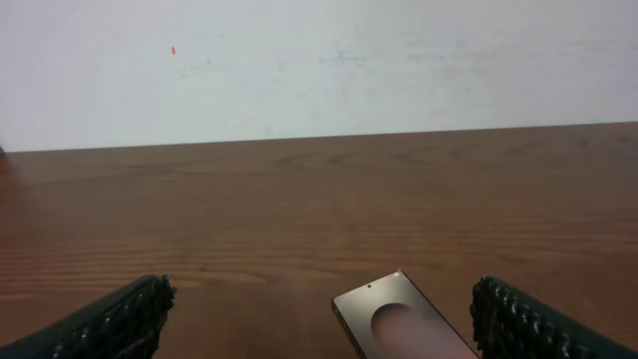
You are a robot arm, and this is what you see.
Which way should you move, and how far in each direction, so you point directly at the phone at pixel (397, 328) (centimetres)?
6.2 centimeters right, 15.1 centimeters down.
Tell me whether the jaws would still fall short of the phone at pixel (397, 328) once pushed 4 centimeters along their axis. Answer yes or no.
Yes.
